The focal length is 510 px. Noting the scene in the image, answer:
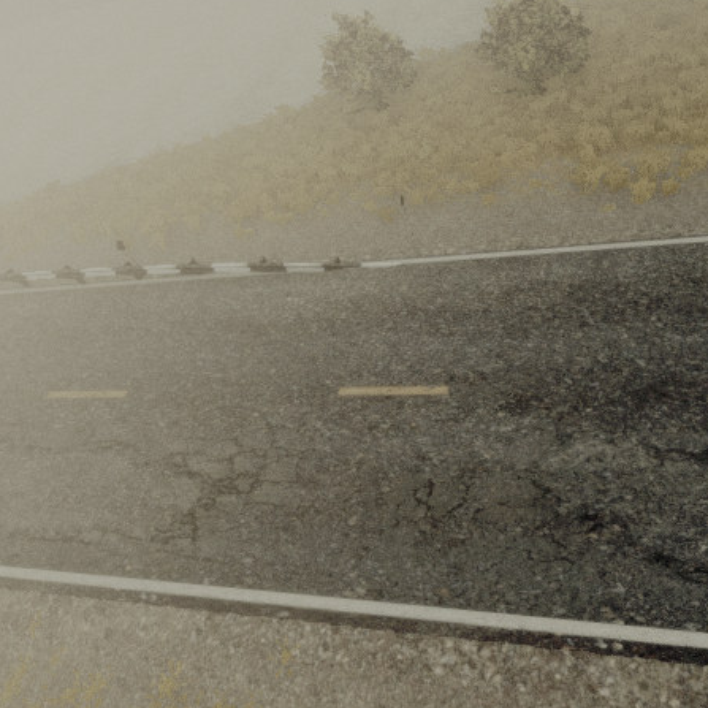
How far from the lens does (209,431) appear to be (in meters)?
11.0

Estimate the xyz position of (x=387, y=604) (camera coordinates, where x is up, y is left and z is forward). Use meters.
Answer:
(-3.74, -0.57, 8.23)

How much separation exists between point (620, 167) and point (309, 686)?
40.5ft

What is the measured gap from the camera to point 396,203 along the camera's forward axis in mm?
13744

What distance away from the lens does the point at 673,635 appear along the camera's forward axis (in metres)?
6.75

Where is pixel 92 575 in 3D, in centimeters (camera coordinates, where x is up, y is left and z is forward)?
(-384, 455, 1024)

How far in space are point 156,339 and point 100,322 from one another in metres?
2.21

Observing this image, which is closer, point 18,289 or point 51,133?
point 18,289

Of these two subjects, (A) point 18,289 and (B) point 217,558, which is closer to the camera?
(B) point 217,558

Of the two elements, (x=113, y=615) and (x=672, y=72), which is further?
(x=672, y=72)

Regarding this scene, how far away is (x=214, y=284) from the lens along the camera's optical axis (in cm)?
1387

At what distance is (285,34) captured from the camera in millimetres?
24802

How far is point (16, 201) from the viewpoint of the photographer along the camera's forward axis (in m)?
20.0

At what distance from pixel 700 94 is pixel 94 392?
57.1 feet

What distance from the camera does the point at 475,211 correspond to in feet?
41.3

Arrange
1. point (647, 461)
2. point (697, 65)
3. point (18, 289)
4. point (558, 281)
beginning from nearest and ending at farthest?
1. point (647, 461)
2. point (558, 281)
3. point (697, 65)
4. point (18, 289)

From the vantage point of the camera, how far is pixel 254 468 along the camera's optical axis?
10224 mm

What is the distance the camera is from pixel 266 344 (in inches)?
468

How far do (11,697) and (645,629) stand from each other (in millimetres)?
9931

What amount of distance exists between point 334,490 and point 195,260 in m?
8.69

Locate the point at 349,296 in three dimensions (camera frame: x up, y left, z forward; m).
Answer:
(1.40, 0.06, 11.99)

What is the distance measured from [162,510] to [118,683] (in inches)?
101

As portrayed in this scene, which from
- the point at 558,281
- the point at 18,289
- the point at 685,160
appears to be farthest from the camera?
the point at 18,289
